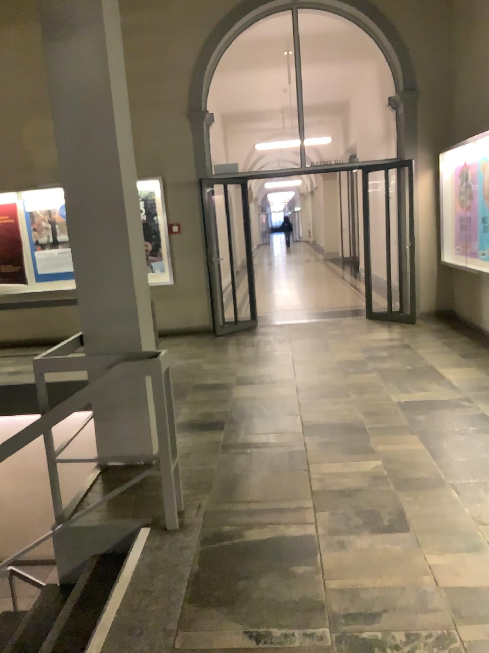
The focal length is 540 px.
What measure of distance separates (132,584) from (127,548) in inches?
20.6

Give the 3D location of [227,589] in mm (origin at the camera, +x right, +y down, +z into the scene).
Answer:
(-71, 1138, 2297)

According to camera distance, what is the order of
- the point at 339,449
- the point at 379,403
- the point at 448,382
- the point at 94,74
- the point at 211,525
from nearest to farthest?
the point at 211,525 < the point at 94,74 < the point at 339,449 < the point at 379,403 < the point at 448,382

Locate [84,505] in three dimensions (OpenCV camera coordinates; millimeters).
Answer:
(-918, 1069, 3135)

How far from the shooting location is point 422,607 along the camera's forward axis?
2098 mm

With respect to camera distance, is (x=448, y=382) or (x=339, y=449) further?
(x=448, y=382)

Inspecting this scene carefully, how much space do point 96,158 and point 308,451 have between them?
228 centimetres

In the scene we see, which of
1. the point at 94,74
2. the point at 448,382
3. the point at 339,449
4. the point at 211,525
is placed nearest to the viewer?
the point at 211,525

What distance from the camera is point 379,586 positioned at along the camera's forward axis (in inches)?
87.8

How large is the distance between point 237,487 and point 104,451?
3.09 feet

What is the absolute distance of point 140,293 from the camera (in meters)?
3.52

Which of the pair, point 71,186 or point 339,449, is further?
point 339,449

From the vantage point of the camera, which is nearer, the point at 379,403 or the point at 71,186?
the point at 71,186

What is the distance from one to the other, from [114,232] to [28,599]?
2.13 metres

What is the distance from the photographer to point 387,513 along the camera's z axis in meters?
2.76

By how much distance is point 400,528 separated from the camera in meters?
2.62

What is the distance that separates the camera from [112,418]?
11.5ft

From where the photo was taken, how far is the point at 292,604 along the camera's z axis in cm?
217

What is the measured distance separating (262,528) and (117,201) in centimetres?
208

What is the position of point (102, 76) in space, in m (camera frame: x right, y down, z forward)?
(-0.84, -1.44, 3.22)

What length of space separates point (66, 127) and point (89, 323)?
1.20m

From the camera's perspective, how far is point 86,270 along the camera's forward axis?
341 cm

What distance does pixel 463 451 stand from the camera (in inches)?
134
